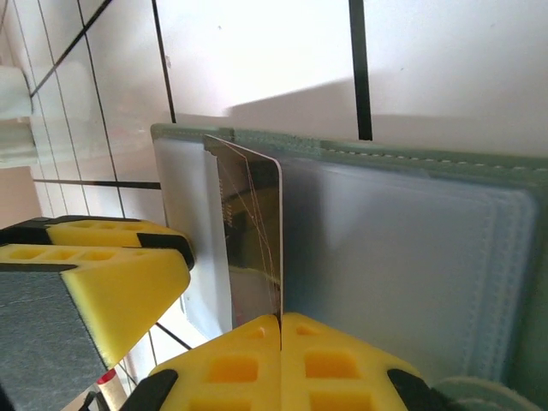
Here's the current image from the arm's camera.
1. How far do you reckon the dark credit card at (253,226) is from the spot at (372,349), in inches?
Roughly 2.1 inches
2. What distance is the dark credit card at (253,226) from the camera at, in inches?
Roughly 4.2 inches
3. How much more distant than the spot at (211,375) is the spot at (104,40), in inches?
Roughly 5.0 inches
4. Is the gap between the camera and the spot at (314,181) smaller than 4.9 inches? Write 1 for yes and 0 for no.
1
5. Which is the more distant of the spot at (252,53) and the spot at (372,349)?
The spot at (252,53)
